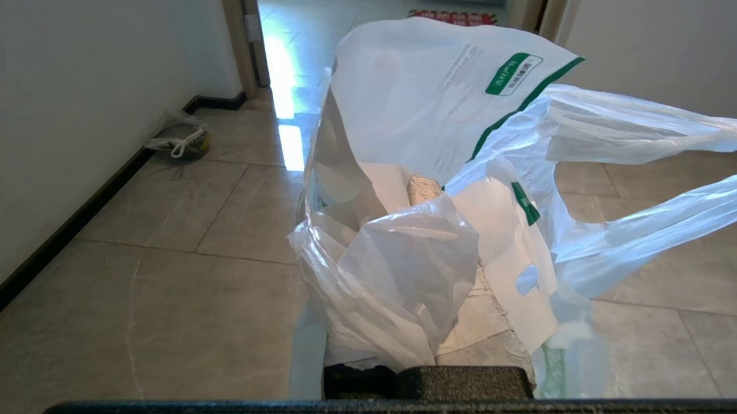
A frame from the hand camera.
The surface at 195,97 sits 5.2ft from the camera.
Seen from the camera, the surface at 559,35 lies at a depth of 4.2ft.
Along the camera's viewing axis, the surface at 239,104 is 5.3ft out.
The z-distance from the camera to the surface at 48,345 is 2.7ft.
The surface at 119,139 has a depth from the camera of 4.0ft.
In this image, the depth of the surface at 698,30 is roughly 3.9ft.
